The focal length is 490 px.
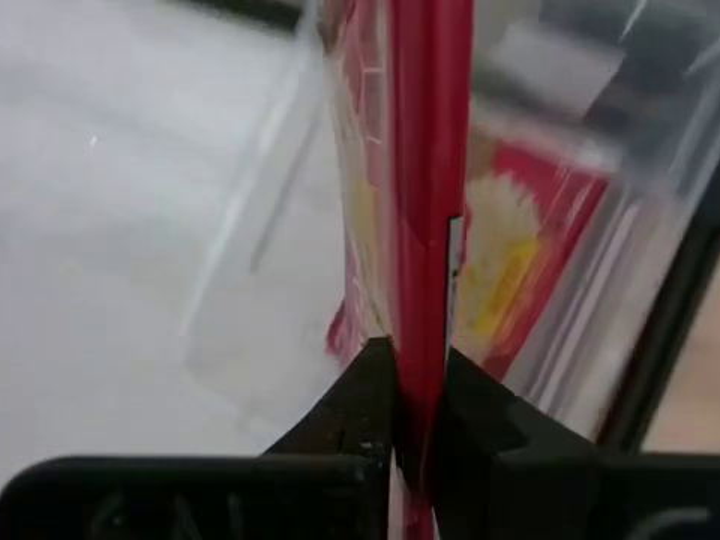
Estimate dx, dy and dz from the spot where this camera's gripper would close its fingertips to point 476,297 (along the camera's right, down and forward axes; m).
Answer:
(0.059, -0.003, 0.173)

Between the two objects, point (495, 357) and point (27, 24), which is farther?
point (27, 24)

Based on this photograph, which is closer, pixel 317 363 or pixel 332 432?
pixel 332 432

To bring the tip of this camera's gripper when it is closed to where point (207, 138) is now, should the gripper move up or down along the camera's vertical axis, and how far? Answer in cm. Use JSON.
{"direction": "up", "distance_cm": 12.9}

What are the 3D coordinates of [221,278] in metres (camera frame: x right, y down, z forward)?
(-0.113, 0.007, 0.390)

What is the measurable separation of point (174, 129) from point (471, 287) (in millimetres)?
286

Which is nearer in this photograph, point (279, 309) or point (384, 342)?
point (384, 342)

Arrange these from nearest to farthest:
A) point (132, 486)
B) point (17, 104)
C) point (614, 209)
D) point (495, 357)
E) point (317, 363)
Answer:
point (132, 486) < point (495, 357) < point (614, 209) < point (317, 363) < point (17, 104)

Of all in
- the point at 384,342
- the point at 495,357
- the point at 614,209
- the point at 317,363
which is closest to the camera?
the point at 384,342

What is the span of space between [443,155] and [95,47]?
0.476 meters

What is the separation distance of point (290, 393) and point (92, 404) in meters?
0.174

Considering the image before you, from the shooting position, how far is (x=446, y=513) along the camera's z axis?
7.5 cm

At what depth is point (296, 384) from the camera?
373mm

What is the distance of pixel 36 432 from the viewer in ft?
1.327

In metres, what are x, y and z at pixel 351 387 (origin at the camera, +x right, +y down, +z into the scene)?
(-0.001, 0.019, 0.077)

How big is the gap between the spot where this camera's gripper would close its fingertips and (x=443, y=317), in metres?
0.035

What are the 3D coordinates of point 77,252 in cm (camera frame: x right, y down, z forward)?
(-24.6, -1.5, 41.3)

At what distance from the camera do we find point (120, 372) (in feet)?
1.304

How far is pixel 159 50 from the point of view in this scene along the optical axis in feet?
1.368

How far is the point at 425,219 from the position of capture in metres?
0.070

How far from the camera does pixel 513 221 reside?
11.03 inches

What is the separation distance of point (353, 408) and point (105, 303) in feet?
1.307

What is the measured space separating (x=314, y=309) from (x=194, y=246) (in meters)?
0.115

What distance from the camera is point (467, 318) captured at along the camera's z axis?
282 millimetres

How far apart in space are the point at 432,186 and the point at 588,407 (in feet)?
1.063

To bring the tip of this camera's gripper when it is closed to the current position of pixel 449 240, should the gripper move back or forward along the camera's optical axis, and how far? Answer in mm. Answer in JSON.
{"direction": "back", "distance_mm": 38}

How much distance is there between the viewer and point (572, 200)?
27.8 centimetres
